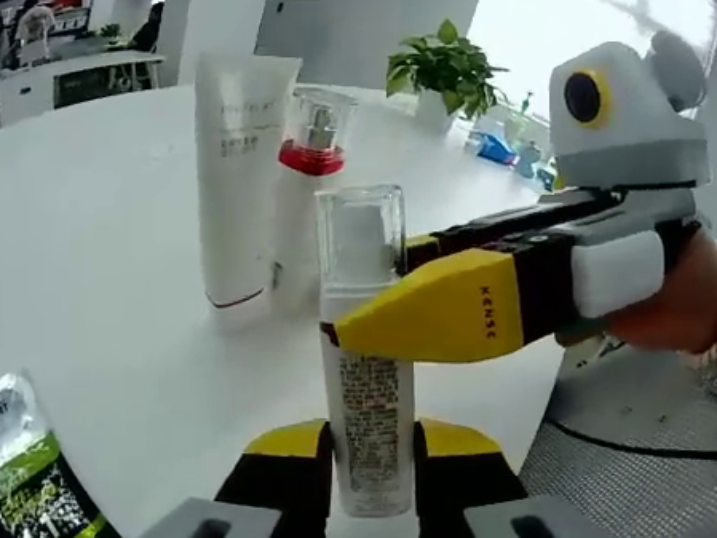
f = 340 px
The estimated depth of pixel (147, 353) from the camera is 19.9 centimeters.
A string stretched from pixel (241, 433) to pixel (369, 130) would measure 76.1 centimeters.
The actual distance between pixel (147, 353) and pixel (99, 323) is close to 5.4 centimeters.
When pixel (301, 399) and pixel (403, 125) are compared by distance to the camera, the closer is pixel (301, 399).
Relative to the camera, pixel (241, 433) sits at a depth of 17.9 centimeters.
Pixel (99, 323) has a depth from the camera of 20.2 centimeters.
